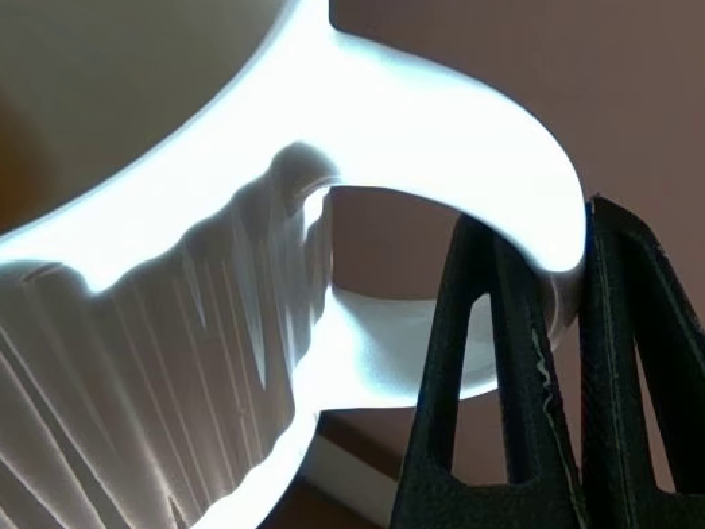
<question>What's the camera's distance to the spot at pixel [622, 92]? In centimeters, please. Number only.</question>
<answer>48.9</answer>
<question>Taking the spot at pixel [700, 68] as the reference, how far behind it is the spot at pixel [325, 477] in depth? In centimeters, please. Number only.</question>
<answer>26.4</answer>
<question>How much more distant from the viewpoint is the spot at pixel [310, 501] than the spot at pixel [642, 170]? In centimeters, please. Number only.</question>
<answer>22.7</answer>
